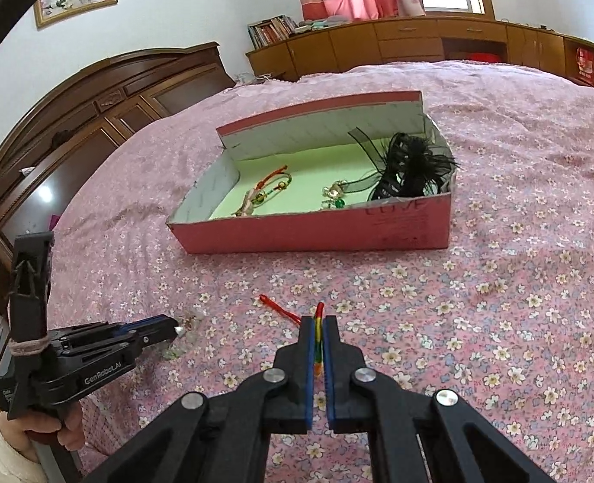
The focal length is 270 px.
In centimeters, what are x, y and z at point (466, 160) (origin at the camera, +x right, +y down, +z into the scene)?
(18.6, -9.4, 24.3)

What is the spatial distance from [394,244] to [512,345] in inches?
4.61

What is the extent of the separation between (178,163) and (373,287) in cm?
56.8

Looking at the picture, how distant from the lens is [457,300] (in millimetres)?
150

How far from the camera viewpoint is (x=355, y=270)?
19.7cm

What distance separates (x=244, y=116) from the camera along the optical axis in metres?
0.631

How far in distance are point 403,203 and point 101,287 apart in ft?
1.344

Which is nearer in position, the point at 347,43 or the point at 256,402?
the point at 256,402

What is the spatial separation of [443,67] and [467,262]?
1.002m

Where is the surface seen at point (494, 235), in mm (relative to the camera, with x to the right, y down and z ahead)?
(154, -7, 167)

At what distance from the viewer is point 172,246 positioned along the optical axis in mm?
316

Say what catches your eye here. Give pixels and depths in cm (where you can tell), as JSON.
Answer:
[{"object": "green floor", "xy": [306, 181], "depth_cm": 31.7}, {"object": "bed", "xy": [530, 259], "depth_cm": 13.8}, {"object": "dark wooden headboard", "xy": [77, 129]}]

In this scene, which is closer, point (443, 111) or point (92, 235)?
point (443, 111)

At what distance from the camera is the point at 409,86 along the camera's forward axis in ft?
1.438

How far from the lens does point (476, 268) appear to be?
158mm

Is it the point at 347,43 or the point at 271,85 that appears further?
the point at 347,43

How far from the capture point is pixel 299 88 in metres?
0.928

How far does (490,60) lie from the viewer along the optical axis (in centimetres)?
134.0
